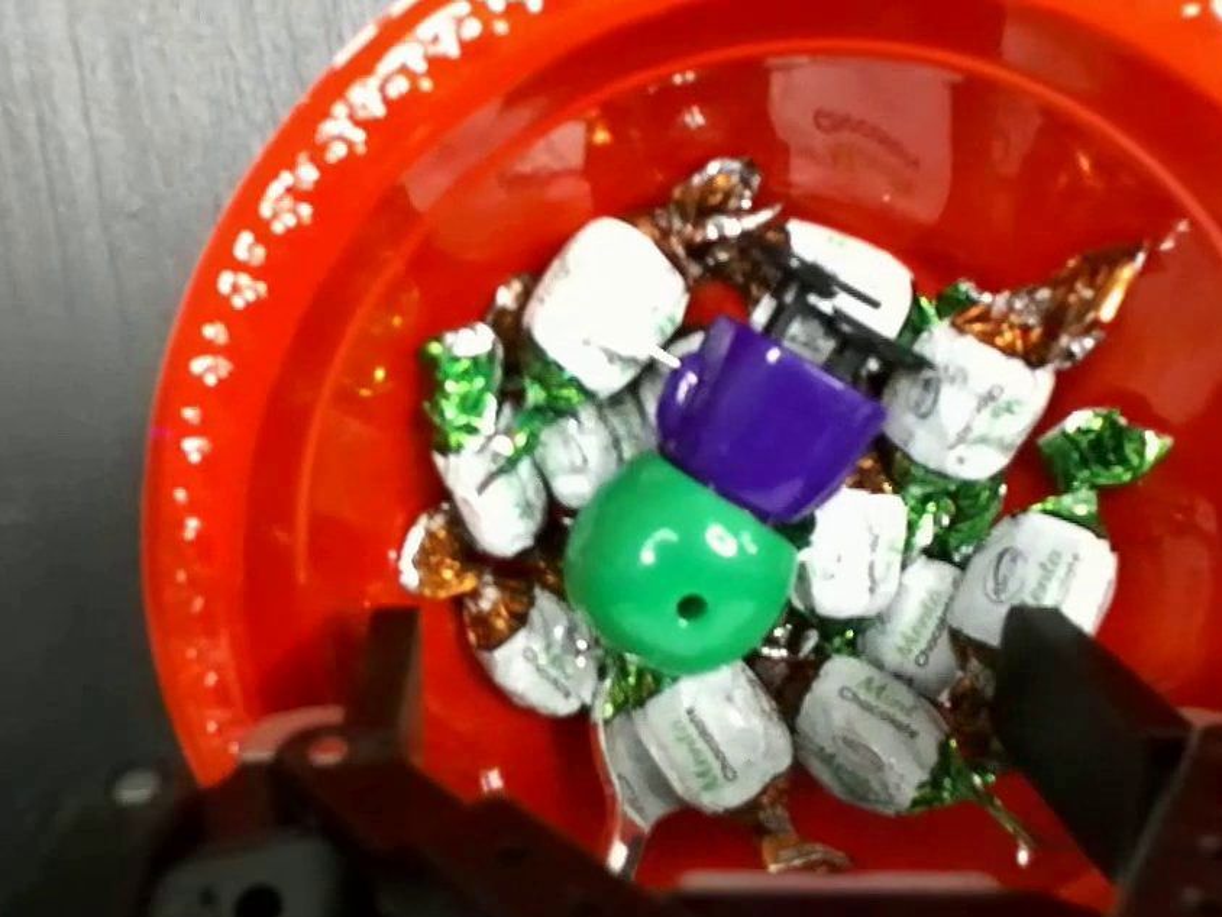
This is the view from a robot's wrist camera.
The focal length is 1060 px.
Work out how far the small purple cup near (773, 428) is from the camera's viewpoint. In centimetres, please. 14.5 centimetres
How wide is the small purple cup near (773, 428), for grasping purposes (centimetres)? 2.9 centimetres
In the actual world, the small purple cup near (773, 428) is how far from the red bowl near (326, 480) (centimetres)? 6.4 centimetres
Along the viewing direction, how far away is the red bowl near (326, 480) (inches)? 6.1 inches
